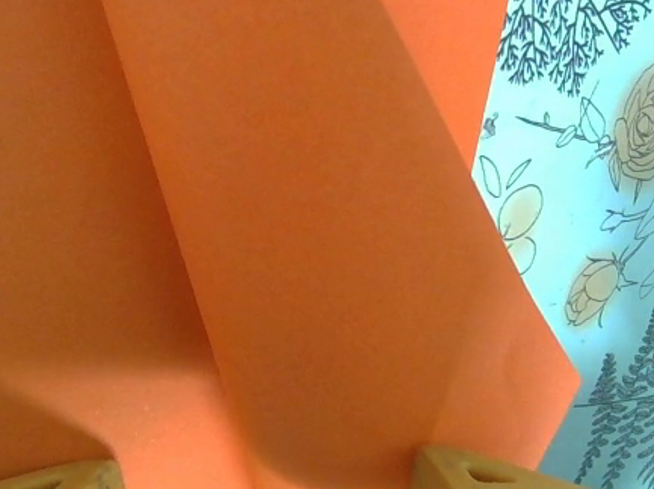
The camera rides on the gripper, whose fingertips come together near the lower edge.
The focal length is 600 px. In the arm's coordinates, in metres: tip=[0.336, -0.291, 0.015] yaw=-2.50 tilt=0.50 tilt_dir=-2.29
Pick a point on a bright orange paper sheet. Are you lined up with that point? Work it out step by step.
Bright orange paper sheet: pixel (330, 316)
Spot straight below the gripper: (247, 463)
Gap right in the image ≈ 0.011 m
Gap up in the image ≈ 0.027 m
Image right, in the arm's axes = (cos(yaw), sin(yaw)) = (cos(-2.50), sin(-2.50)) = (-0.801, -0.598)
Image up, in the arm's axes = (-sin(yaw), cos(yaw)) = (0.598, -0.801)
Move = gap right × image right + gap up × image up = 0.011 × (-0.801, -0.598) + 0.027 × (0.598, -0.801) = (0.007, -0.028) m
Target = tip + move = (0.336, -0.291) + (0.007, -0.028) = (0.343, -0.319) m
Length of the move = √(0.007² + (-0.028)²) = 0.029 m
Lined up (within 0.02 m)? 0.029 ≥ 0.02, so no
